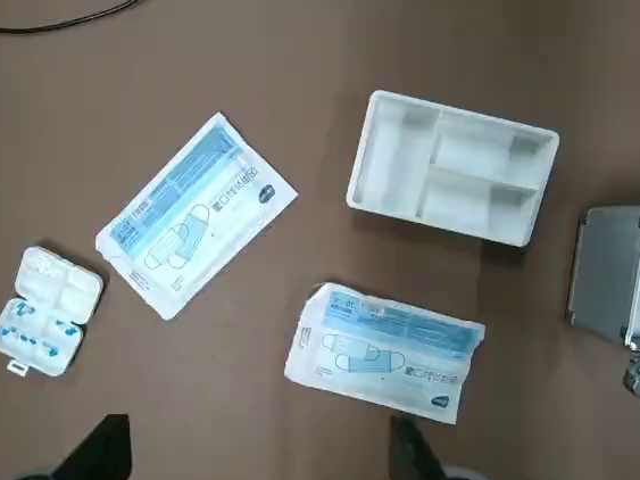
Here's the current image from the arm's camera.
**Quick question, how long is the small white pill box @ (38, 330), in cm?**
18 cm

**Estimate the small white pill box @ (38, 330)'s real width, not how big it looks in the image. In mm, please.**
108 mm

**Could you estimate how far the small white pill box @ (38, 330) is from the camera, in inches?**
24 in

